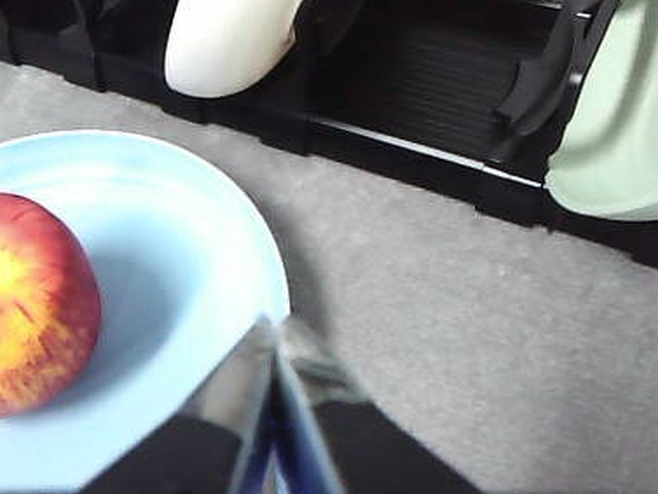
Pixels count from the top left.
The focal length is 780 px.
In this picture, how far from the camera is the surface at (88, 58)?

approx. 36.3 cm

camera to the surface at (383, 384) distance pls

approx. 28.3 cm

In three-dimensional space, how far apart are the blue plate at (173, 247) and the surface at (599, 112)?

approx. 18.0 cm

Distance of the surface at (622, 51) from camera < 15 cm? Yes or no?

no

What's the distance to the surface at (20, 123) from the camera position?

approx. 37.1 cm

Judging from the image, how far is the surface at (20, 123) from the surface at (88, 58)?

approx. 4.7 cm

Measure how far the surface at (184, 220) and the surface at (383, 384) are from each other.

approx. 10.4 cm

